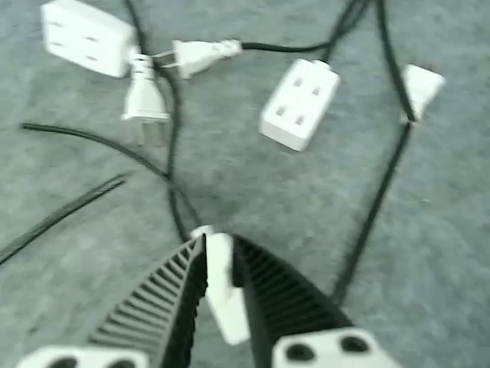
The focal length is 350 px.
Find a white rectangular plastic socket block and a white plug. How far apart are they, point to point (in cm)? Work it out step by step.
White rectangular plastic socket block: at (295, 109), depth ≈ 19.5 cm
White plug: at (424, 83), depth ≈ 21.3 cm
Difference across the image ≈ 8.4 cm
Depth difference = 21.3 − 19.5 = 1.8 cm
Distance = √(difference across the image² + depth difference²) = √(8.4² + 1.8²) = 8.6 cm
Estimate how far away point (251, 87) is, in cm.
21.9
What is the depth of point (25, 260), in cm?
18.4
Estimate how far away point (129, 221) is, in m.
0.192
